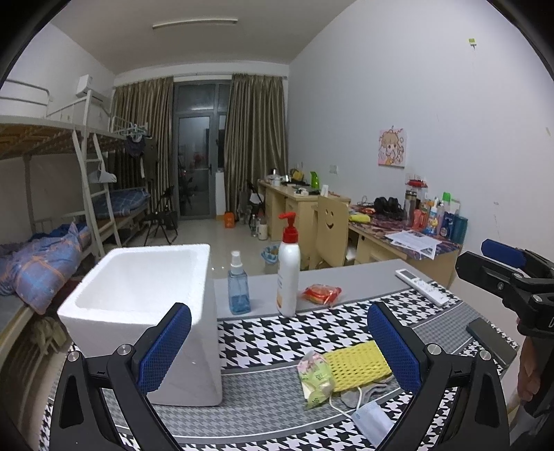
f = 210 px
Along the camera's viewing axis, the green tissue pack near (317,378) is 0.226 m out.
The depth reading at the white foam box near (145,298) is 0.295 m.
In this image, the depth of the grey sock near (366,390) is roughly 0.217 m.
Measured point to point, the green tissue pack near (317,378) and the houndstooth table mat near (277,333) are 0.141 m apart.
